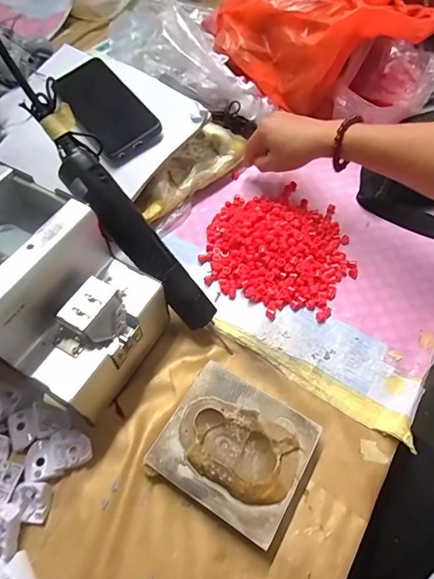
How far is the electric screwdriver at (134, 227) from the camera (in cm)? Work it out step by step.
Edge pixels: (56, 140), (206, 326)
Actual size parallel to the image plane ≈ 23.0 cm
Apparent size = sqrt((206 - 56)^2 + (326 - 140)^2) = 239 px
Focal length ≈ 380 px
Distance = focal length * actual size / apparent size = 380 * 23.0 / 239 = 36.6 cm
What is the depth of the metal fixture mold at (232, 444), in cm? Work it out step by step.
Edge pixels: (174, 412), (295, 493)
Actual size parallel to the image plane ≈ 12.5 cm
Apparent size = sqrt((295 - 174)^2 + (493 - 412)^2) = 146 px
Distance = focal length * actual size / apparent size = 380 * 12.5 / 146 = 32.5 cm
